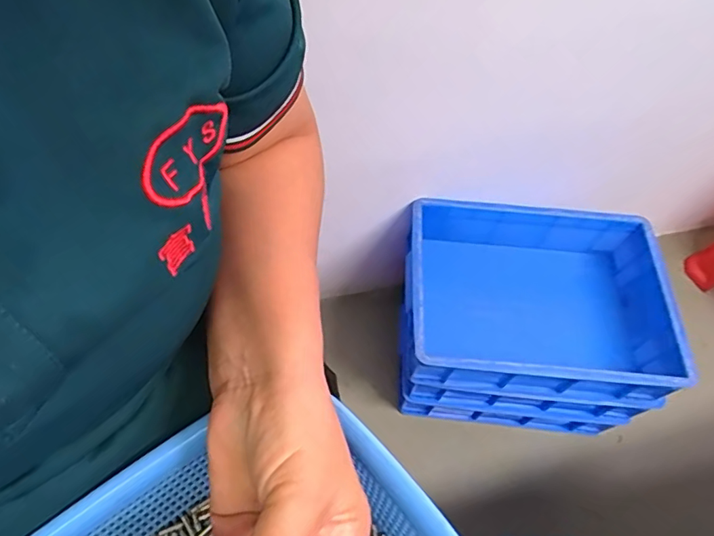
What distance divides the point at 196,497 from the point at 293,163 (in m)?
0.22

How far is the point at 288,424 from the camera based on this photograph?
0.23 metres

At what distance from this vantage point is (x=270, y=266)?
0.942 ft

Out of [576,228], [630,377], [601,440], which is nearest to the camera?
[630,377]

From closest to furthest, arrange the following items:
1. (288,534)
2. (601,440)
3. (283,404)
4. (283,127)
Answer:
(288,534), (283,404), (283,127), (601,440)

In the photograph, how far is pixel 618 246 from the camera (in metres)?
0.95

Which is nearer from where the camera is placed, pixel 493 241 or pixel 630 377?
pixel 630 377

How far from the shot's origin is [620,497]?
4.111 ft

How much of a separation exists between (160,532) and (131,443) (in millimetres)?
69

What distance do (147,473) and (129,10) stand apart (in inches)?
9.10

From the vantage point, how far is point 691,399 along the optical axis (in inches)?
48.55

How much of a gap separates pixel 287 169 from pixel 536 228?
2.337ft

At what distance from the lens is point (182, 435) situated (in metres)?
0.28

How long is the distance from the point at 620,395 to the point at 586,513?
0.57 m

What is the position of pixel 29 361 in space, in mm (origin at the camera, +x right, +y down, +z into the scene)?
(-103, 30, 152)

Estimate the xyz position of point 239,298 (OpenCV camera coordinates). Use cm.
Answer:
(-6.7, 1.7, 28.2)

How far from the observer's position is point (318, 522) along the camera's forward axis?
214mm

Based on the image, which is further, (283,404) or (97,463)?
(97,463)

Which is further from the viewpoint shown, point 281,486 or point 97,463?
point 97,463

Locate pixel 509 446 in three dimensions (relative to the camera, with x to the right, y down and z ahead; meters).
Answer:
(0.392, 0.464, 1.351)

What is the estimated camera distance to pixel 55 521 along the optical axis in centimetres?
25.4

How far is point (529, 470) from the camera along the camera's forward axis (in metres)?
1.34

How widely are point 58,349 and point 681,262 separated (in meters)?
1.43
